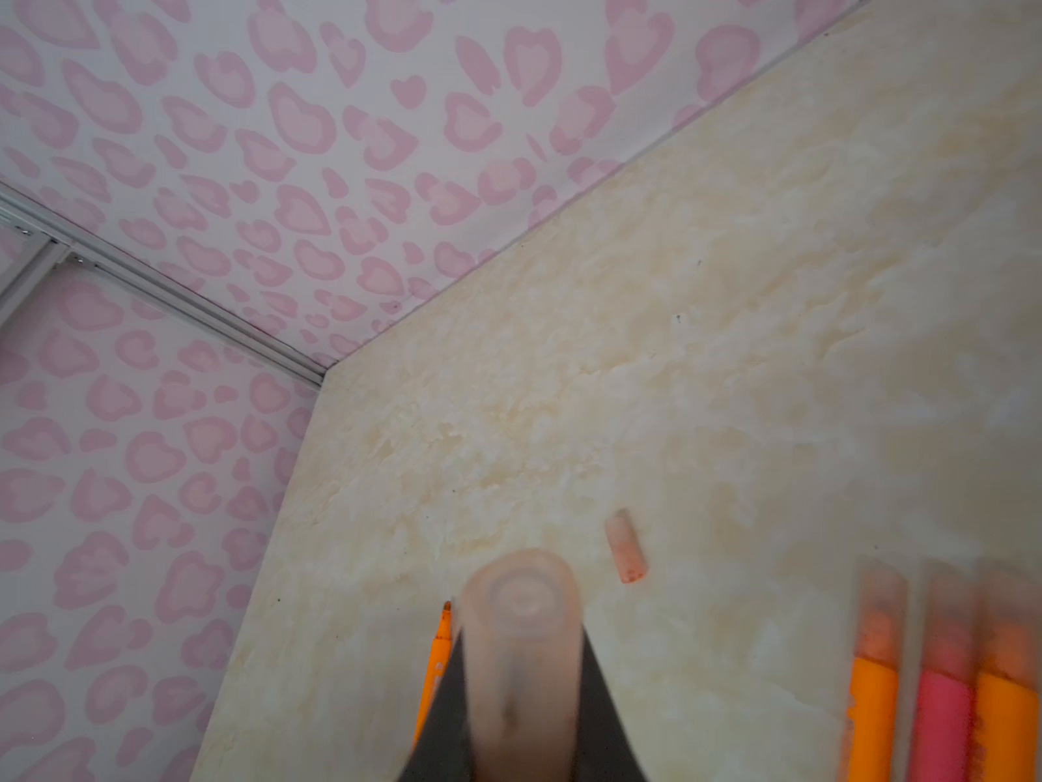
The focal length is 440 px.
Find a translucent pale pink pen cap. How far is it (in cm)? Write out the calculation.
Position in the image: (1013, 598)
Edge pixels: (1012, 570), (1012, 680)
Span in pixels = 680 - 570 = 110 px
True span: about 4.0 cm
Depth = focal length * true span / span in pixels = 440 * 4.0 / 110 = 16.0 cm
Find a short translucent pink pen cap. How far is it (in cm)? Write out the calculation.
Position in the image: (883, 588)
Edge pixels: (878, 662), (885, 565)
Span in pixels = sqrt((885 - 878)^2 + (662 - 565)^2) = 97 px
True span: about 4.0 cm
Depth = focal length * true span / span in pixels = 440 * 4.0 / 97 = 18.1 cm
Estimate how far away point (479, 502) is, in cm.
39.5
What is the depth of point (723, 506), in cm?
25.7
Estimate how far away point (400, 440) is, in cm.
53.2
